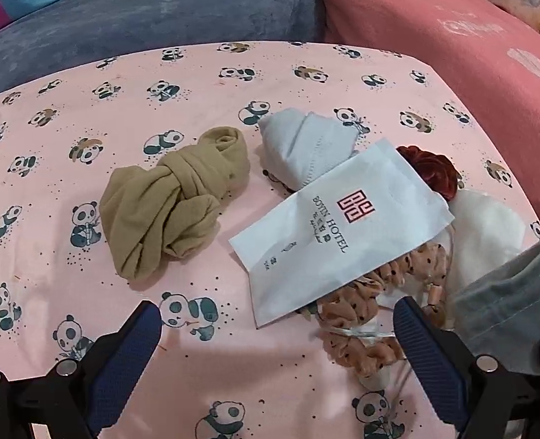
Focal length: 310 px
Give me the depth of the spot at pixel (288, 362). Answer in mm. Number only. 150
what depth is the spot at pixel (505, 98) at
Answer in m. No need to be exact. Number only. 0.31
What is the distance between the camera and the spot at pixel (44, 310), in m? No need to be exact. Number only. 0.15
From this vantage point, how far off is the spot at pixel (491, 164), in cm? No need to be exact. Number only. 25
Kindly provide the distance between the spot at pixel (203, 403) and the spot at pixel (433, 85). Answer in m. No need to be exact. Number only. 0.39
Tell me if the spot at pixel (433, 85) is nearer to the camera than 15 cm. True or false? false
